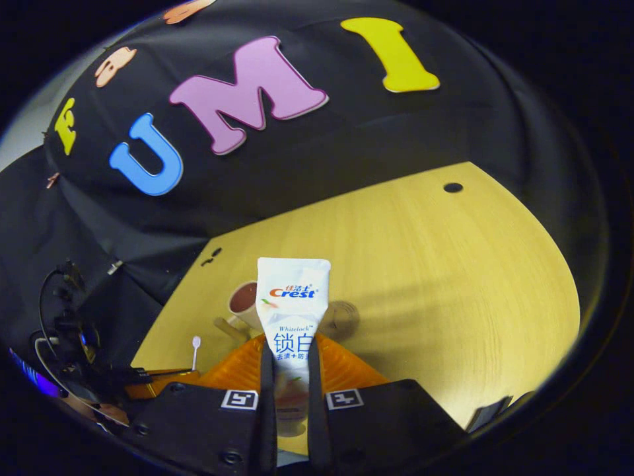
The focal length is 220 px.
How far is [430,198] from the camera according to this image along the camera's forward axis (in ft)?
1.557

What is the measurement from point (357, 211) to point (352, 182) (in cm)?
12.8

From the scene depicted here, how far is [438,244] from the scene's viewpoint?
0.360m

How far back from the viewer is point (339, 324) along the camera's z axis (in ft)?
1.074

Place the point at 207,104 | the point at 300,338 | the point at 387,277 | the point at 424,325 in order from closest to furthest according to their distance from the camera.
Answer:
the point at 300,338, the point at 424,325, the point at 387,277, the point at 207,104

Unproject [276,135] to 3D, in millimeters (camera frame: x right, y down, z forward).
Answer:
(-101, -322, 517)

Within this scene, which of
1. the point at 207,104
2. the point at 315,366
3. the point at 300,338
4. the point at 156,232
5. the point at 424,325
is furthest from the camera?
the point at 156,232

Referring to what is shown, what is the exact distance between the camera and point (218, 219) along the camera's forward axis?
2.528 ft

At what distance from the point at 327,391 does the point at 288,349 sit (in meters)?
0.046

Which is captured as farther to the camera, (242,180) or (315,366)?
(242,180)

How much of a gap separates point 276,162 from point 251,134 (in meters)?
0.122

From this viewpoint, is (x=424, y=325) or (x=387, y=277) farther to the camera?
(x=387, y=277)

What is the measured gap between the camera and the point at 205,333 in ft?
1.448

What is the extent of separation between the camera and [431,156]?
536 millimetres

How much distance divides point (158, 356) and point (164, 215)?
62.6 centimetres

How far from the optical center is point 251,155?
22.13 inches

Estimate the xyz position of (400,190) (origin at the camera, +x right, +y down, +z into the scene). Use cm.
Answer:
(24.4, -15.2, 56.4)

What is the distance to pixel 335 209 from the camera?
0.643m

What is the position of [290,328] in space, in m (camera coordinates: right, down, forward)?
(-0.015, 0.062, 0.118)

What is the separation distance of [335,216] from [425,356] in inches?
18.69

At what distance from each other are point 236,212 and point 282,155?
31.8cm

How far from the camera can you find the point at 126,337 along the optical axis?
2.147 ft

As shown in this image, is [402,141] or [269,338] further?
[402,141]
